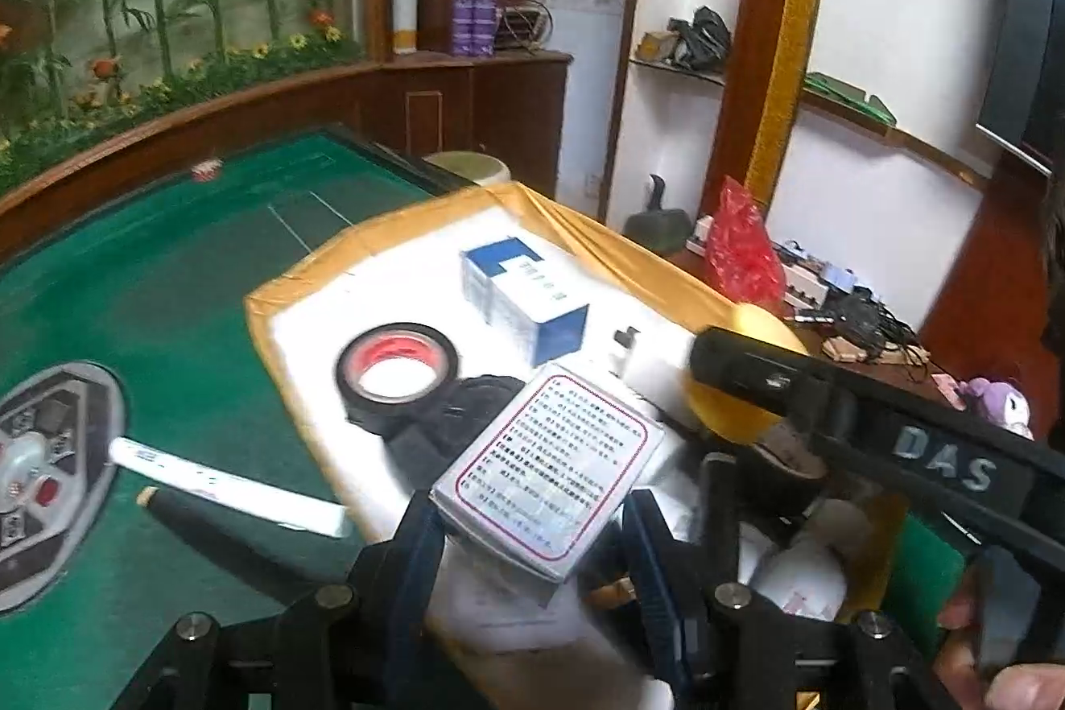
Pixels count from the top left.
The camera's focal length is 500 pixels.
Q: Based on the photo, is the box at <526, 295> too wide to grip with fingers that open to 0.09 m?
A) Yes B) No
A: B
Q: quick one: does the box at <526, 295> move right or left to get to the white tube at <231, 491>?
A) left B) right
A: A
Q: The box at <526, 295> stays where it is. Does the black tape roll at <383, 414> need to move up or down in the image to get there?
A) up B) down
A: A
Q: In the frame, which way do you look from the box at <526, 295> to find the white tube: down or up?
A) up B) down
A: B
